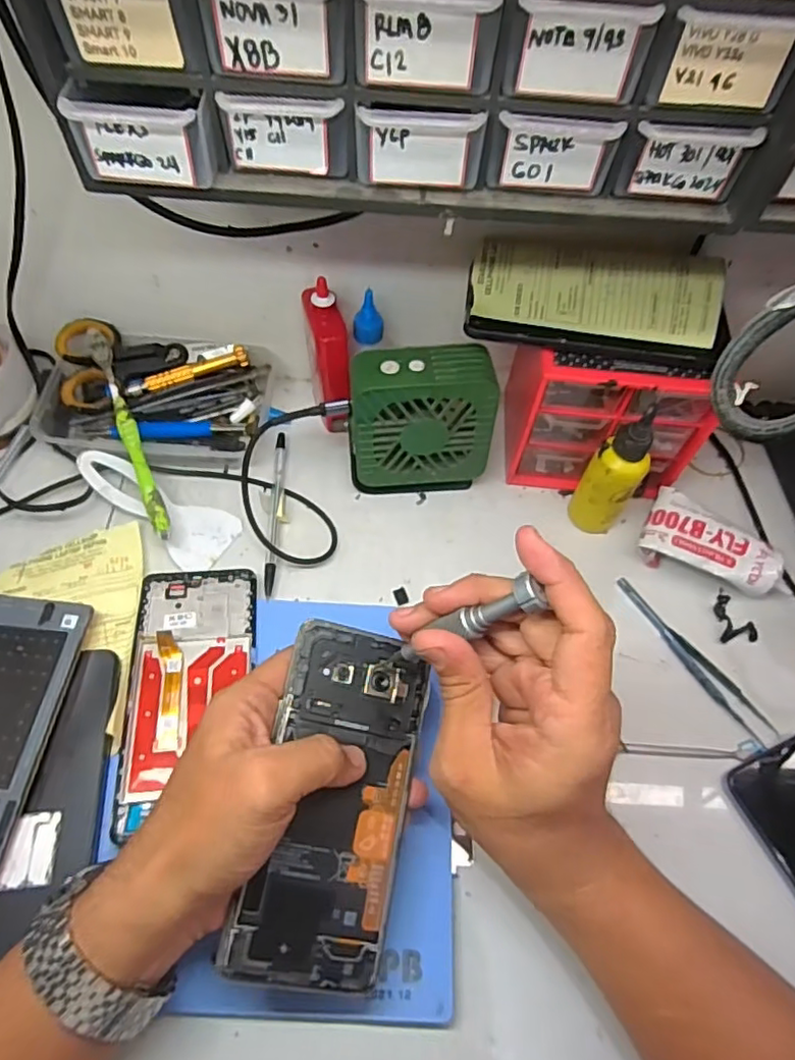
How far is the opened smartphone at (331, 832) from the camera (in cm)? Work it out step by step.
Edges: (379, 636), (291, 989)
Physical size parallel to the image plane ≈ 17.9 cm
Apparent size = sqrt((379 - 291)^2 + (989 - 636)^2) = 364 px
Focal length ≈ 610 px
Distance = focal length * physical size / apparent size = 610 * 17.9 / 364 = 30.0 cm
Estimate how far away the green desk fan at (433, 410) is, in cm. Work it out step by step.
Edges: (348, 418), (496, 418)
Physical size parallel to the image plane ≈ 10.5 cm
Apparent size = 496 - 348 = 148 px
Distance = focal length * physical size / apparent size = 610 * 10.5 / 148 = 43.3 cm
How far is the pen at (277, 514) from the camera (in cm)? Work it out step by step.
Edges: (282, 431), (268, 598)
Physical size parallel to the image plane ≈ 12.5 cm
Apparent size = sqrt((282 - 268)^2 + (598 - 431)^2) = 168 px
Distance = focal length * physical size / apparent size = 610 * 12.5 / 168 = 45.4 cm
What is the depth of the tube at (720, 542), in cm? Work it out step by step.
Edges: (647, 514), (782, 575)
Physical size parallel to the image plane ≈ 10.7 cm
Apparent size = sqrt((782 - 647)^2 + (575 - 514)^2) = 148 px
Distance = focal length * physical size / apparent size = 610 * 10.7 / 148 = 44.1 cm
